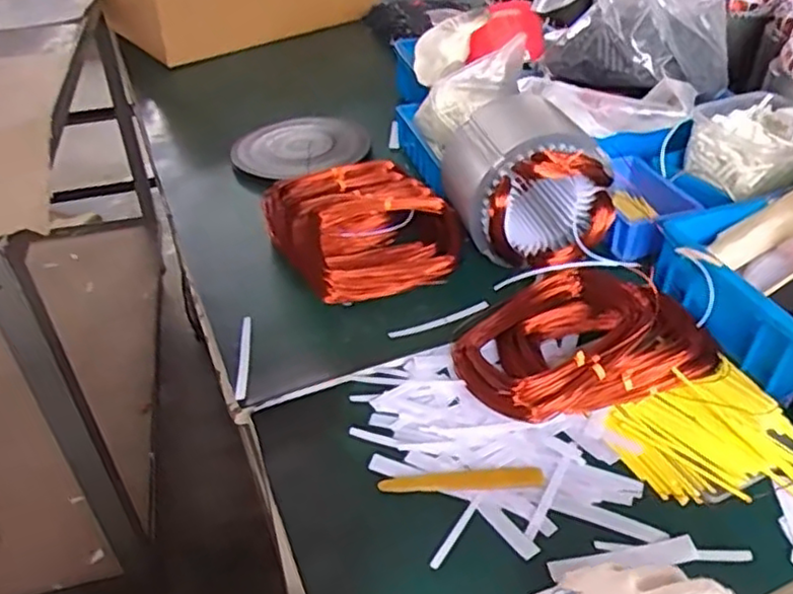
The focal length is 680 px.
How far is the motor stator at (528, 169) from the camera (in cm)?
72.1
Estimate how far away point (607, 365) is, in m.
0.597
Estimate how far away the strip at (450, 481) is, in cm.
54.1
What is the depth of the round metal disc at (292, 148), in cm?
99.5
